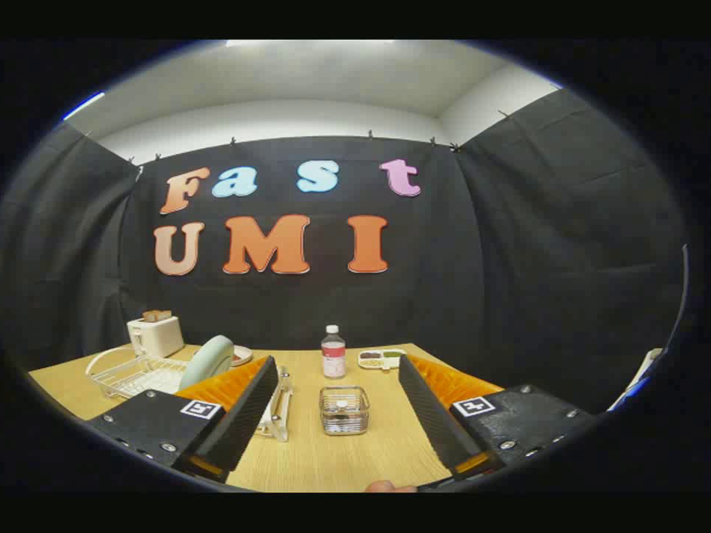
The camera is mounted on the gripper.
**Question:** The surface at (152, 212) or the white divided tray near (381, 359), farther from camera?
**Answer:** The surface at (152, 212)

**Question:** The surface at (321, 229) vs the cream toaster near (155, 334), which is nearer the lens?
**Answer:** The cream toaster near (155, 334)

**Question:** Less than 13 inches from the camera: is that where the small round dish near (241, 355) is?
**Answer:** No

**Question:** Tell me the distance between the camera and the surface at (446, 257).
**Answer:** About 36.6 inches

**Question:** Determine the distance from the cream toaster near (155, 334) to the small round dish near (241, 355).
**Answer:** About 11.6 inches

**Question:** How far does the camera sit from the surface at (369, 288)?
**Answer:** About 34.9 inches

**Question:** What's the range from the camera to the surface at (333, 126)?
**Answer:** About 46.8 inches

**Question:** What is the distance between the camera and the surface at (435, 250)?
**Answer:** About 36.8 inches

